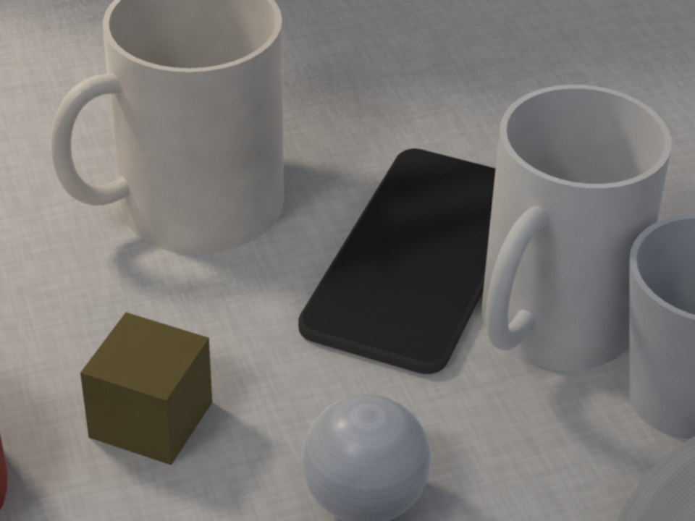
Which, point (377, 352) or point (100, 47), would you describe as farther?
point (100, 47)

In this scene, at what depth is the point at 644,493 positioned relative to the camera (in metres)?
0.688

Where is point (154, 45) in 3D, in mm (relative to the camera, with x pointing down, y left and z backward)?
(-110, 99, -838)

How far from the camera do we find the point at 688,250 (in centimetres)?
74.1

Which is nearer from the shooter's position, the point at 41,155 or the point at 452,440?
the point at 452,440

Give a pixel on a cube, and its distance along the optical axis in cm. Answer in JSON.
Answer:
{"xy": [147, 388], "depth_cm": 70.2}

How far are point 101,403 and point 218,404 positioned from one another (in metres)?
0.061

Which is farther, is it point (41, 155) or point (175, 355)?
point (41, 155)

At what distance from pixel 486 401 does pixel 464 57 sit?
0.920 ft

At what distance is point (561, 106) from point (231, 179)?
0.166 metres

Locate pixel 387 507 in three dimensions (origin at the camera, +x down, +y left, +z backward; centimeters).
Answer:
(10.2, -1.7, -67.4)

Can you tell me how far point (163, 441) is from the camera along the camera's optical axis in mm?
716

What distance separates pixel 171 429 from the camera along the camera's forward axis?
71.2cm

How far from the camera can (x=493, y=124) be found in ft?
3.014

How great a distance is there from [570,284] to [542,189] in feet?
0.176

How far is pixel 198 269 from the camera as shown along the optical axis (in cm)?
82.2

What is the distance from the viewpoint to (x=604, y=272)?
0.734 meters

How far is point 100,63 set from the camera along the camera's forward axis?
956mm
